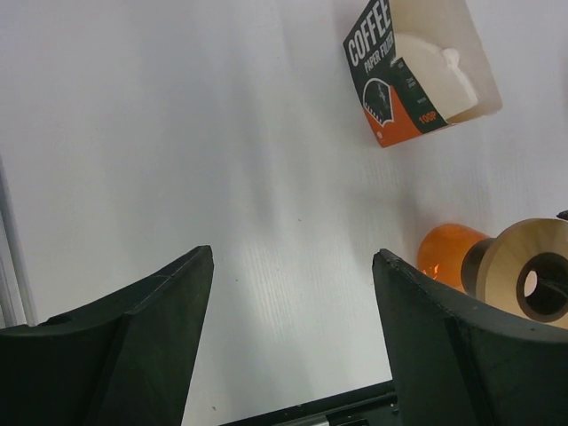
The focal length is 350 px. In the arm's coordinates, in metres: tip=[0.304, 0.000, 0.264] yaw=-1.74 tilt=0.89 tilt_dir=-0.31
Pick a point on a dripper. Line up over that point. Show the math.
Dripper: pixel (506, 267)
Spot straight below the gripper: (257, 232)
Offset right in the picture ≈ 0.200 m
Offset up in the picture ≈ -0.026 m
Picture right, in the arm's axes = (cos(yaw), sin(yaw)) = (cos(-1.74), sin(-1.74)) = (-0.168, -0.986)
Picture up, in the arm's axes = (-sin(yaw), cos(yaw)) = (0.986, -0.168)
Move = offset right × picture right + offset up × picture up = 0.200 × (-0.168, -0.986) + (-0.026) × (0.986, -0.168) = (-0.059, -0.193) m
Target = tip + move = (0.304, 0.000) + (-0.059, -0.193) = (0.245, -0.193) m
Length of the move = √((-0.059)² + (-0.193)²) = 0.202 m
Already lined up (within 0.02 m)? 0.202 ≥ 0.02, so no
